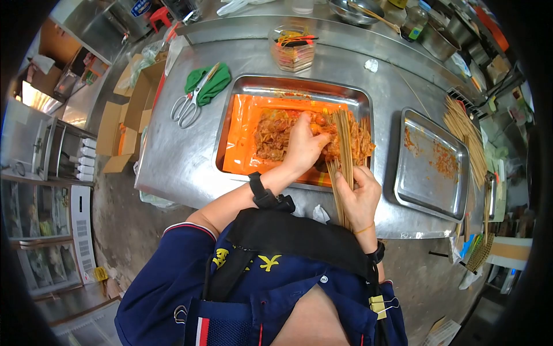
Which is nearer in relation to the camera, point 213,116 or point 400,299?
point 213,116

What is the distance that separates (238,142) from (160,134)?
281 mm

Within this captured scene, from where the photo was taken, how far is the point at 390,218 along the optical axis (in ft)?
1.276

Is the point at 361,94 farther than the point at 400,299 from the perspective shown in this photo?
No

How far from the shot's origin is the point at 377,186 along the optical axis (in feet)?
0.868

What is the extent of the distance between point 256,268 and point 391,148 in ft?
1.576

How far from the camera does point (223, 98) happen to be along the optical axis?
0.486 meters

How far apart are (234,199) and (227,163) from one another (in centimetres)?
15.4

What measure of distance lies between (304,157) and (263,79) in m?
0.298

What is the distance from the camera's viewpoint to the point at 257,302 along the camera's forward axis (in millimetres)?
123

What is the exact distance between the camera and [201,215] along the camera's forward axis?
294mm

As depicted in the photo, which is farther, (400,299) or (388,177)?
(400,299)

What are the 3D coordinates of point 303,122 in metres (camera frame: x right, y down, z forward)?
(0.058, -0.085, 0.299)

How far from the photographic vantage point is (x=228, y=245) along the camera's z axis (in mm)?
201

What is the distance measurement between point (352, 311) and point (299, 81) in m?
0.507

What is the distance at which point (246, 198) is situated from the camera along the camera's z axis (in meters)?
0.299

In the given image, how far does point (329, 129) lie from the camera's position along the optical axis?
0.310 metres

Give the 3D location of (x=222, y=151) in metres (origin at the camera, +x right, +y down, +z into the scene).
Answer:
(-0.121, -0.050, 0.440)

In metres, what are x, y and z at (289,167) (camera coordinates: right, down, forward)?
(0.031, -0.006, 0.294)

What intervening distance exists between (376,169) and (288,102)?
0.990 ft

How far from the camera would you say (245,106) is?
45.3 centimetres
